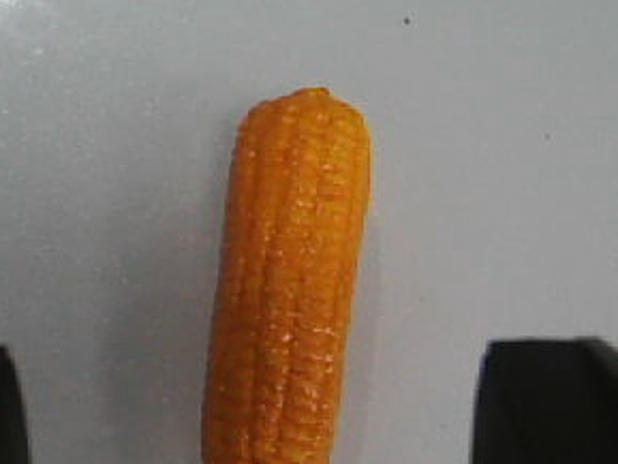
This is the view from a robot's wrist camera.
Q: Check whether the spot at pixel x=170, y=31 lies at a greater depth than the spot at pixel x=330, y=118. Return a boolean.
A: True
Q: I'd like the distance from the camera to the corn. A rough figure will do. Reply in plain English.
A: I'd estimate 0.30 meters.
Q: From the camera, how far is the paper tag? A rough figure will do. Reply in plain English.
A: I can't answer that: there isn't a paper tag in the photo.
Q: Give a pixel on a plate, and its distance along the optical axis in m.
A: I can't find the plate in this picture.
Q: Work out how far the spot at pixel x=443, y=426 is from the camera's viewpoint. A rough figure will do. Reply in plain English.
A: 0.34 meters, roughly.
